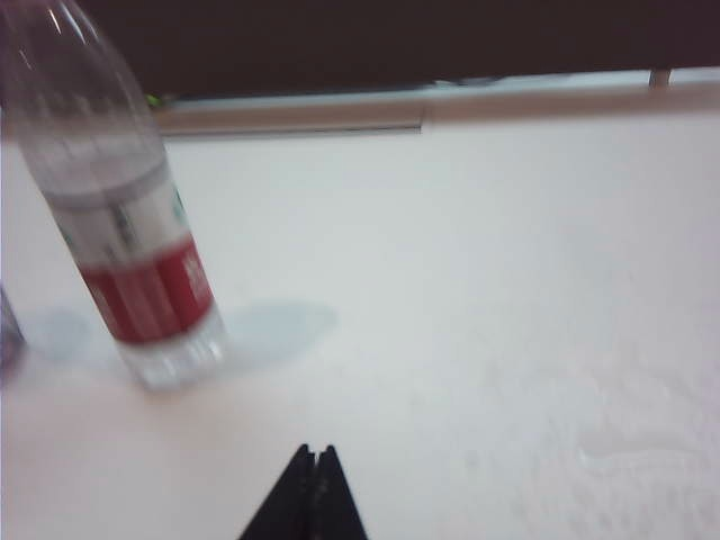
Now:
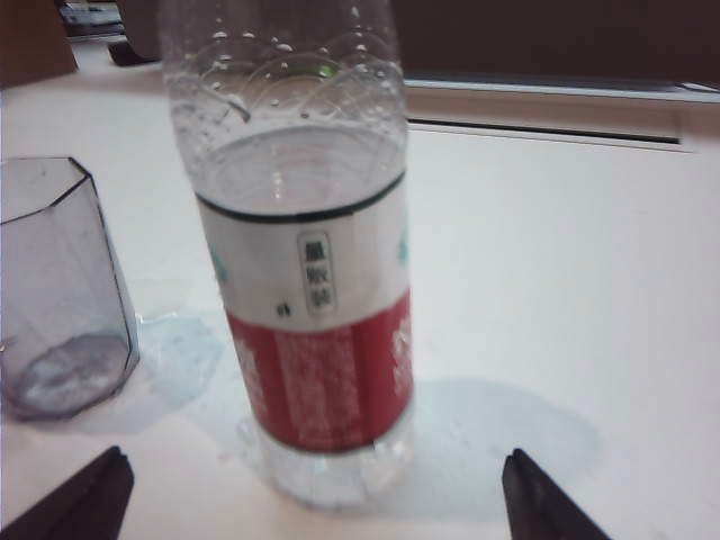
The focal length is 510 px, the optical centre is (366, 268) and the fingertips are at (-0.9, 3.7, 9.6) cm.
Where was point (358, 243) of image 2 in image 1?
[142, 206]
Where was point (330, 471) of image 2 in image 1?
[171, 363]
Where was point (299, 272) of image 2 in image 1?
[114, 228]
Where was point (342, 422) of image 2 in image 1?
[163, 317]
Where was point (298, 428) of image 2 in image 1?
[137, 327]
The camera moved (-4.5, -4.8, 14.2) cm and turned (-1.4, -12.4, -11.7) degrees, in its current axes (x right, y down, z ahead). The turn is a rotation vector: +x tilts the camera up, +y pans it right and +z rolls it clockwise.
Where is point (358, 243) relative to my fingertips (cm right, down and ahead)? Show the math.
In image 1: (142, 206)
Lens distortion: small
With the camera's turn undone = (142, 206) rotated by (1.4, 12.4, 11.7) degrees = (280, 167)
Shift in x = 280 - 358 = -78 px
Pixels from centre = 280 - 366 = -86 px
Depth = (focal length × move right - pixels from centre × move ahead) / shift = (510 × (-4.5) - (-86) × 14.2) / (-78) = (-2295 - (-1221.2)) / (-78) = -1073.8 / (-78) = 13.8 cm
Right of the camera = (x - centre x) × depth / focal length = (358 - 366) × 13.8 / 510 = -0.2 cm
Down from the camera = (y - centre y) × depth / focal length = (243 - 268) × 13.8 / 510 = -0.7 cm
From the fingertips = (right, down, depth) - fingertips = (-0.2, -0.7, 13.8) - (-0.9, 3.7, 9.6) = (0.7, -4.4, 4.2) cm
If I closed now, would that point be between the fingertips? no
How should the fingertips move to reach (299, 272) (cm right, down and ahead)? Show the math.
In image 1: (114, 228)
Lens distortion: small
With the camera's turn undone = (114, 228) rotated by (1.4, 12.4, 11.7) degrees = (252, 183)
Shift in y = 183 - 272 = -89 px
Pixels from centre = 183 - 268 = -85 px
Depth = (focal length × move down - pixels from centre × move ahead) / shift = (510 × (-4.8) - (-85) × 14.2) / (-89) = (-2448 - (-1207)) / (-89) = -1241 / (-89) = 13.9 cm
Right of the camera = (x - centre x) × depth / focal length = (299 - 366) × 13.9 / 510 = -1.8 cm
Down from the camera = (y - centre y) × depth / focal length = (272 - 268) × 13.9 / 510 = 0.1 cm
From the fingertips = (right, down, depth) - fingertips = (-1.8, 0.1, 13.9) - (-0.9, 3.7, 9.6) = (-0.9, -3.6, 4.3) cm
If I closed now, would that point be between the fingertips? no
